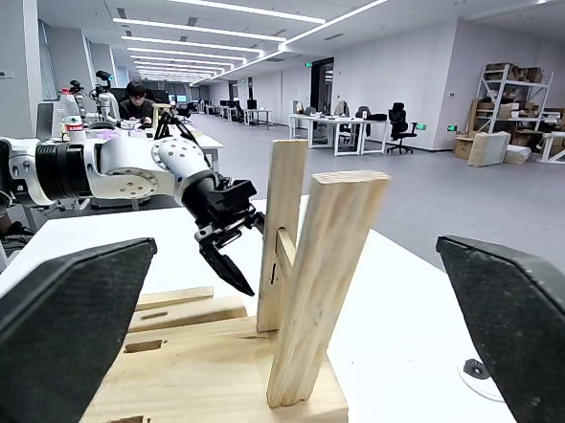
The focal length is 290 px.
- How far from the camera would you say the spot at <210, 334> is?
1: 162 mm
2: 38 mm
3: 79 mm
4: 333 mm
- 4
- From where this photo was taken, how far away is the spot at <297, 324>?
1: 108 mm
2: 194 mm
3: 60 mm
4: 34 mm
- 2
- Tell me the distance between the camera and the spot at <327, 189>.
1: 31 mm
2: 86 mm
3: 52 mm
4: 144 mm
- 4
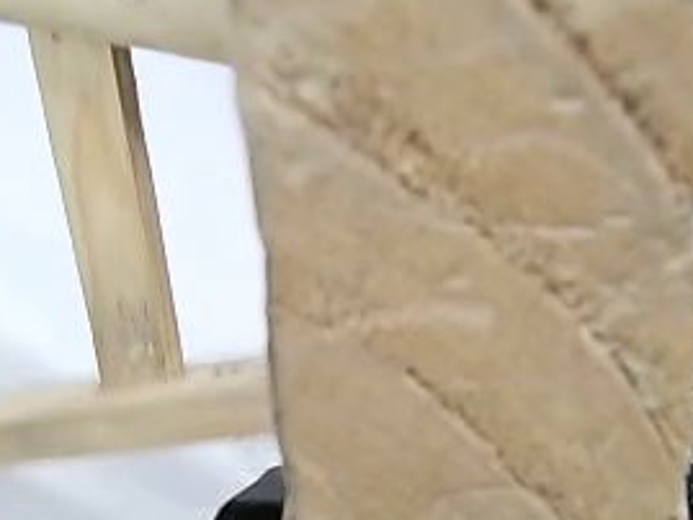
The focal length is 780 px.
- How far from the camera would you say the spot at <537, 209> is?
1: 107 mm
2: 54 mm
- 2
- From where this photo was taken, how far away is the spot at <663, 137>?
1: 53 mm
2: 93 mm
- 1
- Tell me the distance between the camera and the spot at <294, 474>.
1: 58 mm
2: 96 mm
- 1
